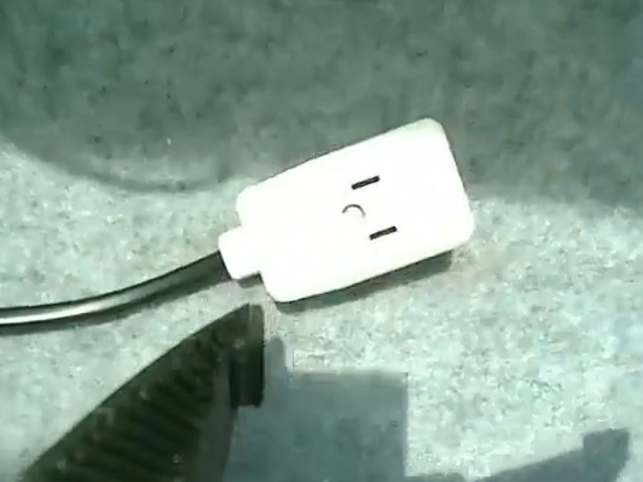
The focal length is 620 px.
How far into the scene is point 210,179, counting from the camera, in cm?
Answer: 15.0
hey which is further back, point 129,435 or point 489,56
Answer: point 489,56
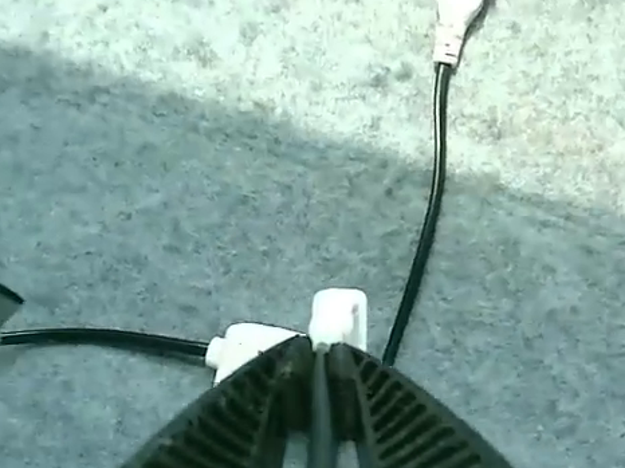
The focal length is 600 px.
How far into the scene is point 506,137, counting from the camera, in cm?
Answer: 22.6
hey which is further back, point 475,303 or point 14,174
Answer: point 14,174
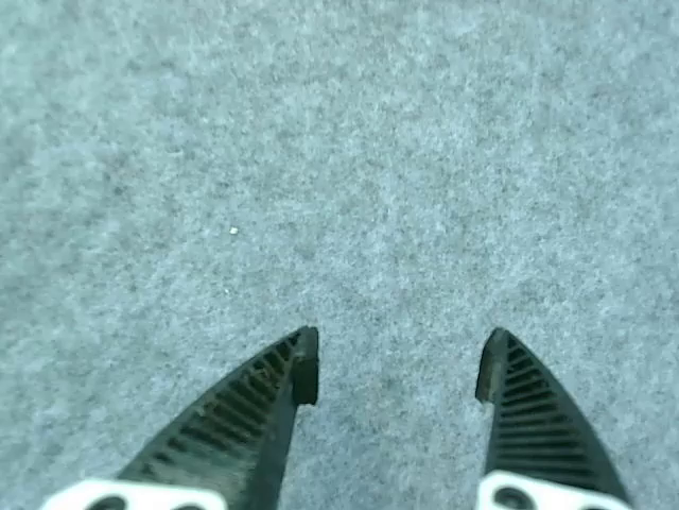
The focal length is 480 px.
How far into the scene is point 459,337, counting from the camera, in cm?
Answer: 15.3
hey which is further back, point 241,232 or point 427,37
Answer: point 427,37
